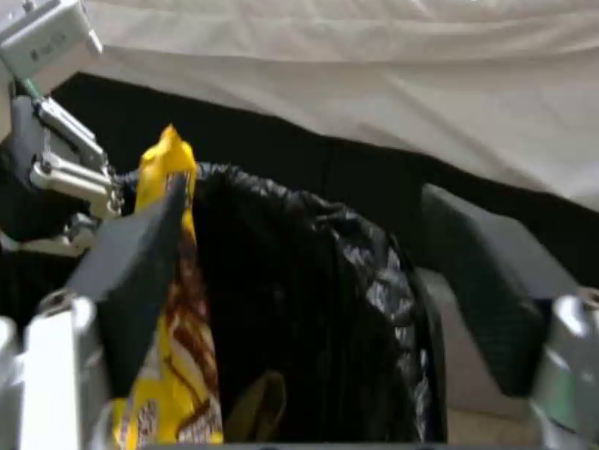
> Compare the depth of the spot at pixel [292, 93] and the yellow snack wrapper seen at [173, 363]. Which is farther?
The spot at pixel [292, 93] is deeper.
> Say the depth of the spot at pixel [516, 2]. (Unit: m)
Looks like 0.380 meters.
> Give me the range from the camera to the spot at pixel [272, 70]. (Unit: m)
Somewhere near 0.439 meters.
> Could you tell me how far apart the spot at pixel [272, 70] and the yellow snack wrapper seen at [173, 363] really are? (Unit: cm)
About 29.8 centimeters, straight-line.
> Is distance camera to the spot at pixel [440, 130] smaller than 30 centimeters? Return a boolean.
False
